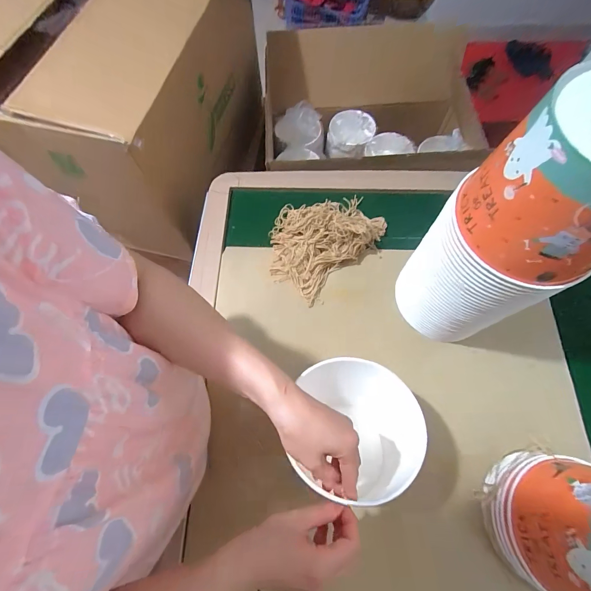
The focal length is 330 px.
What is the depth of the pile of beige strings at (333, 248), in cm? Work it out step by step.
Edge pixels: (274, 278), (361, 198)
Actual size ≈ 22.1 cm
Size in the image = √((361 − 274)² + (278 − 198)²) = 118 px
Distance from the camera = focal length × actual size / size in the image = 330 × 22.1 / 118 = 61.8 cm
